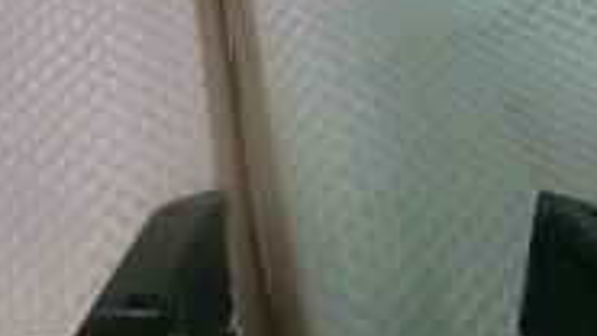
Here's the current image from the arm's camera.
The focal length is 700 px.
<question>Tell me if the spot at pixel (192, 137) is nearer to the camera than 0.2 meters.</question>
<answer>yes</answer>
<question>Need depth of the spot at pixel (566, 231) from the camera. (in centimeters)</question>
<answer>9.0 centimeters</answer>
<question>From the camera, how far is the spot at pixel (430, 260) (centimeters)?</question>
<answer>14.6 centimeters</answer>
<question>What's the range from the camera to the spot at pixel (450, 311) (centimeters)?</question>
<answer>14.2 centimeters</answer>
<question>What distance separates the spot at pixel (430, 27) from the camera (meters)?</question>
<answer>0.166 meters</answer>
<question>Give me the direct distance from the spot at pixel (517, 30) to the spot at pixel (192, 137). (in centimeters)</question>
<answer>8.0 centimeters</answer>
